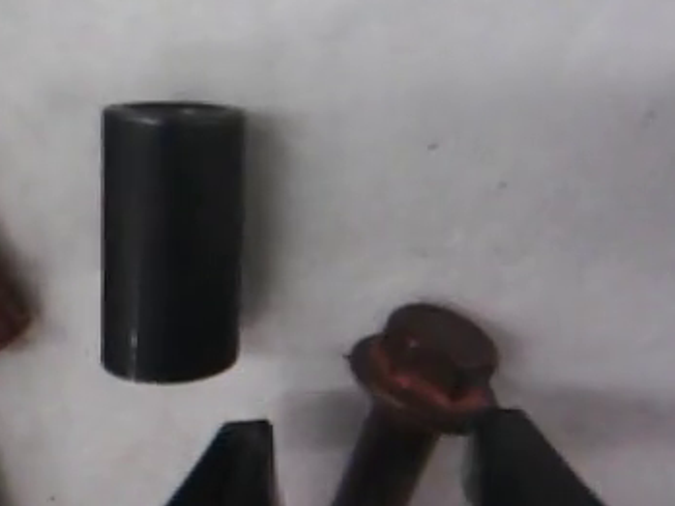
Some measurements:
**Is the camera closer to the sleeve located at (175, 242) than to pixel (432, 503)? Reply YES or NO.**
YES

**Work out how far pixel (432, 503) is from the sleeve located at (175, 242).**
5.3 cm

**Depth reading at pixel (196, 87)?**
12.2 cm

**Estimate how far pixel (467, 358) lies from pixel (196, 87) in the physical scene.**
4.9 cm

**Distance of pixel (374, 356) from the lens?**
12.3 cm

